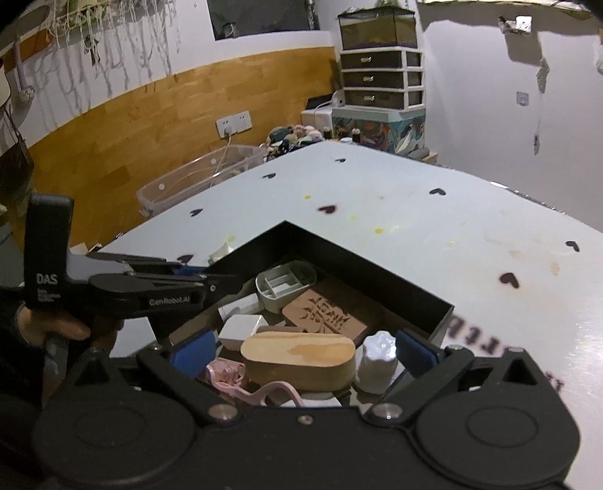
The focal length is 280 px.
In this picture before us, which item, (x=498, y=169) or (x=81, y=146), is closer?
(x=81, y=146)

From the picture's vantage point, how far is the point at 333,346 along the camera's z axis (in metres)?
0.195

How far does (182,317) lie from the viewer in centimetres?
21.6

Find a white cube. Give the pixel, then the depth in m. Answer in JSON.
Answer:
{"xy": [241, 326], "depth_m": 0.251}

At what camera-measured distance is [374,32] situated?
2.846ft

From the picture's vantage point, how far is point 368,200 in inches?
17.61

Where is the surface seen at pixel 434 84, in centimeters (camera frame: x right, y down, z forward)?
(57.2, -79.7, 98.7)

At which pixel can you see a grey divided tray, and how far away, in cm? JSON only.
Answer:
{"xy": [286, 284], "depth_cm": 30.4}

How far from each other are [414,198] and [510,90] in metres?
0.892

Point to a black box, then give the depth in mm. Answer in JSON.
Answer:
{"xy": [339, 249], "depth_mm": 253}

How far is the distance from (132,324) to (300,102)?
4.401 feet

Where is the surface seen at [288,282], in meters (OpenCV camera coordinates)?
(-0.021, 0.023, 0.305)

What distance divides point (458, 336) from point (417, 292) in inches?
3.22

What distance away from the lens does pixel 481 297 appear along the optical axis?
0.850 ft

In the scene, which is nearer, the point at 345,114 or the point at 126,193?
the point at 126,193

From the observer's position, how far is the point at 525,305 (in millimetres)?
235

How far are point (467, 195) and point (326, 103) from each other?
3.799ft

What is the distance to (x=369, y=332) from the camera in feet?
0.771

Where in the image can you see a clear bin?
(195, 177)

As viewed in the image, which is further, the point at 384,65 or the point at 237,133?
the point at 237,133

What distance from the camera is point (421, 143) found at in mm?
1177

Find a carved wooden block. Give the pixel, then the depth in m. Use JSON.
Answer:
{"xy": [324, 311], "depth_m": 0.255}
